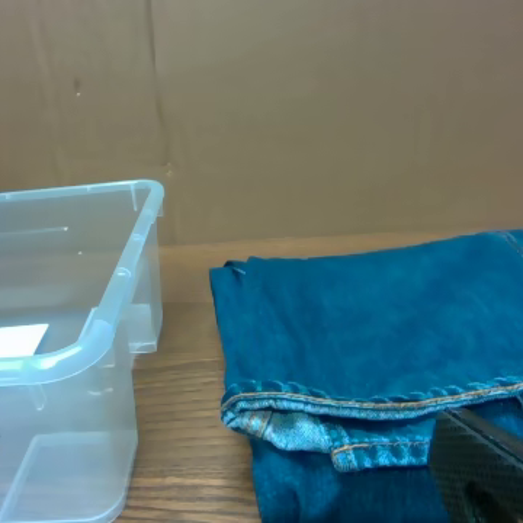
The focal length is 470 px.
measured fingertip distance to the folded jeans near (x=433, y=349) ... 25.1cm
